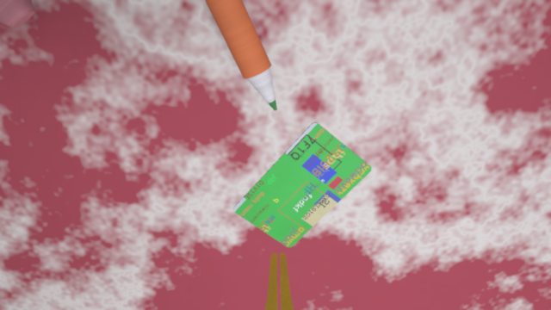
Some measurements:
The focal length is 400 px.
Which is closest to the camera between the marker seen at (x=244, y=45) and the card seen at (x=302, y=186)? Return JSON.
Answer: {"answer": "marker"}
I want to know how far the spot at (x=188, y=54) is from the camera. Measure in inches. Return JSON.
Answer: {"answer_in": 9.2}
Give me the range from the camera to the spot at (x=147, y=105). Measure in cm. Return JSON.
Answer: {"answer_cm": 24.6}
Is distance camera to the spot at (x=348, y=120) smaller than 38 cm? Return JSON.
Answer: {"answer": true}
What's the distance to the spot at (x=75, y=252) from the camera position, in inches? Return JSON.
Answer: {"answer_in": 11.5}
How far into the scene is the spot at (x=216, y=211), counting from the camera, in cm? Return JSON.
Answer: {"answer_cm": 28.1}
